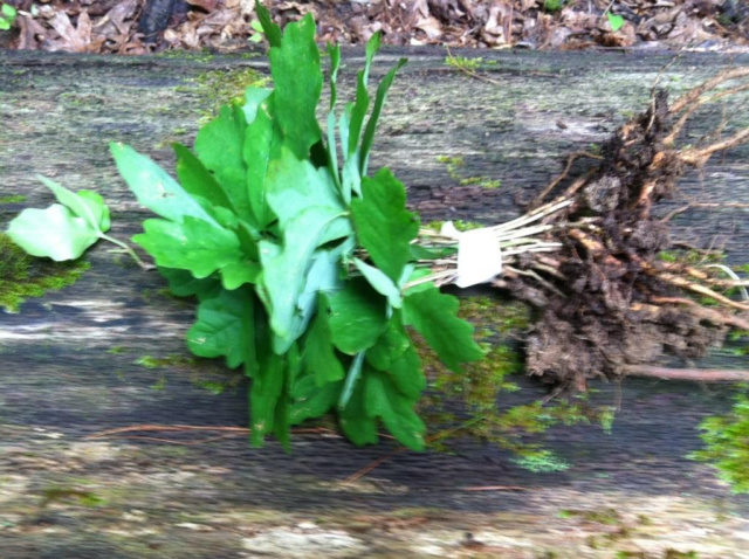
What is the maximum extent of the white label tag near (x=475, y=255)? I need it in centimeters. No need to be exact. 3
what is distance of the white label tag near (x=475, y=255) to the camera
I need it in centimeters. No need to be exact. 44
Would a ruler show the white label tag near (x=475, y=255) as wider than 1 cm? yep
